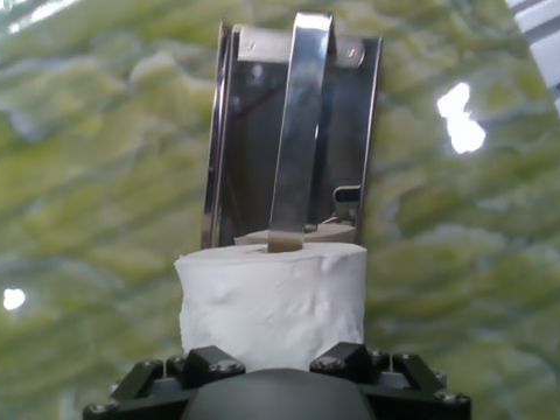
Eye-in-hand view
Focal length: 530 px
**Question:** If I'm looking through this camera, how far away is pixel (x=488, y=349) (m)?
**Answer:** 0.339m.

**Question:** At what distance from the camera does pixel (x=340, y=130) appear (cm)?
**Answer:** 33.3cm.

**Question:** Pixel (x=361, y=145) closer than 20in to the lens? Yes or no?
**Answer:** Yes.

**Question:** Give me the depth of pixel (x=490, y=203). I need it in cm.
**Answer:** 33.7cm.

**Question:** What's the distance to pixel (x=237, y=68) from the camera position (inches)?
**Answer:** 13.3in.

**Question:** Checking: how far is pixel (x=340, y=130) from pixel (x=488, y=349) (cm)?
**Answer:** 17.0cm.

